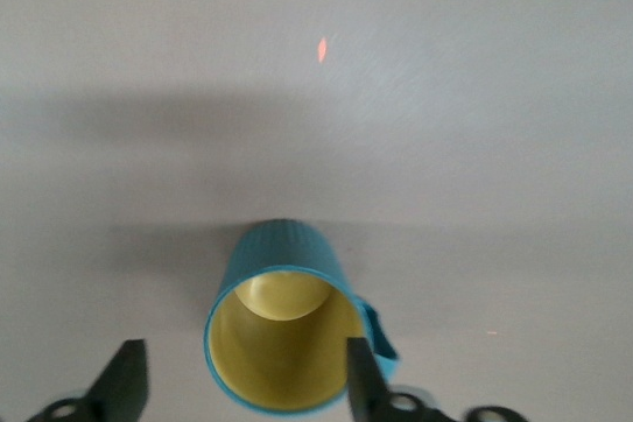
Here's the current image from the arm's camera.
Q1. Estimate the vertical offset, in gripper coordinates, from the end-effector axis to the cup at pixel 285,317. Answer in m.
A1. down: 0.045

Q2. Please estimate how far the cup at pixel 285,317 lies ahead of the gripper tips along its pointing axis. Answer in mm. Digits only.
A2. 143

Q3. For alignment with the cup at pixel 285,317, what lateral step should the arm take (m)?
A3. right: 0.019

